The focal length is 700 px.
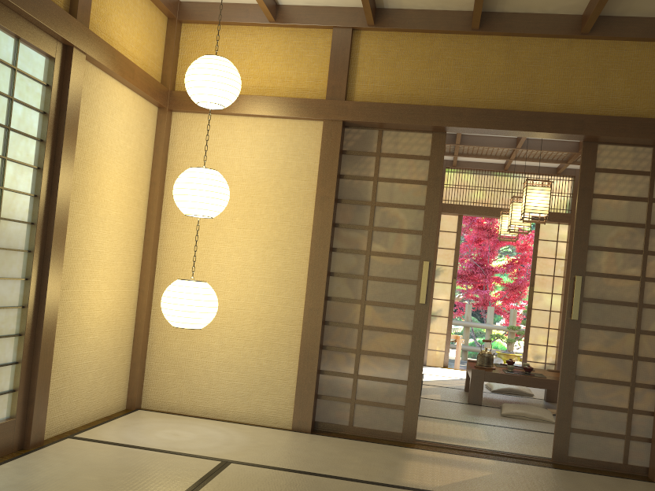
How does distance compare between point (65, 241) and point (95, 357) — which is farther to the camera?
point (95, 357)

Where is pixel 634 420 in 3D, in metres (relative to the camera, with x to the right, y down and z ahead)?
(2.08, 1.19, 4.74)

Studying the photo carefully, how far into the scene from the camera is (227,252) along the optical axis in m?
5.11

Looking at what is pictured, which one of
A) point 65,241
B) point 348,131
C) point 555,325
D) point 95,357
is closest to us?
point 65,241

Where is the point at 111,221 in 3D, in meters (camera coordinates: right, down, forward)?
(-1.43, -0.16, 4.59)

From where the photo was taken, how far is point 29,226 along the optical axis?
3.71 meters

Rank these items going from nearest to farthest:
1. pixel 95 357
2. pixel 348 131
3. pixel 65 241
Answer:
pixel 65 241 < pixel 95 357 < pixel 348 131

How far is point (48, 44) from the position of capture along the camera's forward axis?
3691 millimetres

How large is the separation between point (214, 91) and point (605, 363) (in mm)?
3176

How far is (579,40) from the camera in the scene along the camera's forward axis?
4832 mm

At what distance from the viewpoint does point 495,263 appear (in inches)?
639

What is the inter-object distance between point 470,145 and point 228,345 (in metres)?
4.75

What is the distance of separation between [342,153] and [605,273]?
2.02 meters

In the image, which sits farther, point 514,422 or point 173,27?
point 514,422

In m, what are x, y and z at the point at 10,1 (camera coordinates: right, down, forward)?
(-1.47, -1.14, 3.26)

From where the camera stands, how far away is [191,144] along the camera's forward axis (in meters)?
5.21

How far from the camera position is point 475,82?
4922mm

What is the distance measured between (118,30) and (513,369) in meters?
5.19

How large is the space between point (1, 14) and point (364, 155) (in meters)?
2.61

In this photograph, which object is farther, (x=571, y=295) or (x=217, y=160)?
(x=217, y=160)

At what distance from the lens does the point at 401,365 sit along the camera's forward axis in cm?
500

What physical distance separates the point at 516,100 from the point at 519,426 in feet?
9.22

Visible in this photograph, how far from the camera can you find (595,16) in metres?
4.47
